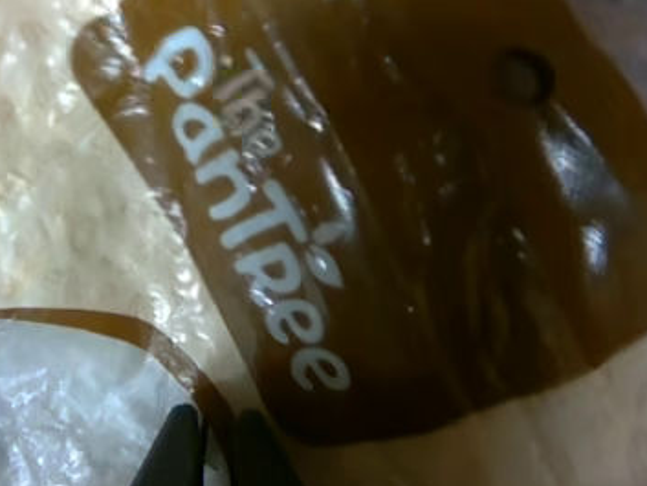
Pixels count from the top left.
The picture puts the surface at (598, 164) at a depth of 85 mm.
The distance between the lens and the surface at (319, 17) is 88 mm.
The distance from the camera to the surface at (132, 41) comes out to 93 mm.
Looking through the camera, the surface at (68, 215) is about 97 mm away.
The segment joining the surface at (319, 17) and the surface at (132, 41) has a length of 31 mm.
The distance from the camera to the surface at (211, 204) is 92 mm.
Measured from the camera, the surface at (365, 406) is 91 mm away.
